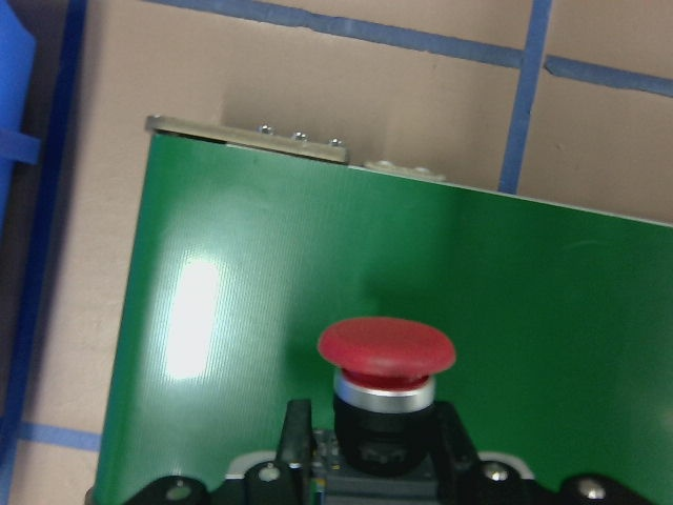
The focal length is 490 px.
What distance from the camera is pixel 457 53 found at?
257 mm

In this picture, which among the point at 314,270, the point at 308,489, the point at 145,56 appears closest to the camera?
the point at 308,489

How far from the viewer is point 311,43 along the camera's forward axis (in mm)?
256

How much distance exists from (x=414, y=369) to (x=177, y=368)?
10.5 centimetres

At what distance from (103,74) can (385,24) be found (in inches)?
5.92

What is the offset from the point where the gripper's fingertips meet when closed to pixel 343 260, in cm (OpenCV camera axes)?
(-1.1, -5.5, 3.1)

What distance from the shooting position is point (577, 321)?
7.59 inches

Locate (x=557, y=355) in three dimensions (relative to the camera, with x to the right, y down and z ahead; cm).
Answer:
(8.7, 4.0, 19.3)

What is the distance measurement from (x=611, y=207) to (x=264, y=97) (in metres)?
0.194

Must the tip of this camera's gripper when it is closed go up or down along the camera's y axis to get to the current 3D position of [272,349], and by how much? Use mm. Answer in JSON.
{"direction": "up", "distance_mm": 20}

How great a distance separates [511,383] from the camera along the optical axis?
0.194 meters

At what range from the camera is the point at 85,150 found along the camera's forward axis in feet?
0.845

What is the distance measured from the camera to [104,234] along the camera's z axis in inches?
10.20

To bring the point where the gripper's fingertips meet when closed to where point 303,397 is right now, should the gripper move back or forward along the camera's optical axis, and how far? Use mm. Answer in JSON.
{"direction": "forward", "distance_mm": 32}

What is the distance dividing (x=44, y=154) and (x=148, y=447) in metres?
0.166

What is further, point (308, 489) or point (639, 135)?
point (639, 135)

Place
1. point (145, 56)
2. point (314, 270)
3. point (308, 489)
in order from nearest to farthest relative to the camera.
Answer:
point (308, 489)
point (314, 270)
point (145, 56)

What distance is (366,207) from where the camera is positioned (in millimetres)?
190

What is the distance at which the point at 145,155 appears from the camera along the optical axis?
0.258 metres

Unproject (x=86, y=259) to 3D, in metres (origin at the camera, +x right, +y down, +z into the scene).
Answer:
(-0.134, 0.003, 0.259)

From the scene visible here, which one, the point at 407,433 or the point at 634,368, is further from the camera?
the point at 634,368

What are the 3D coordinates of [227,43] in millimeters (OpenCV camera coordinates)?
(-59, -111, 256)

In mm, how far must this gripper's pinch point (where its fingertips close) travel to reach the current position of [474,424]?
54

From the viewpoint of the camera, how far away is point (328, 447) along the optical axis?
0.478 ft

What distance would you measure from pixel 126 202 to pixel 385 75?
0.500ft

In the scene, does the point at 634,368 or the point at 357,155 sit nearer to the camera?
the point at 634,368

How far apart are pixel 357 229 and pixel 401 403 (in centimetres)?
7.8
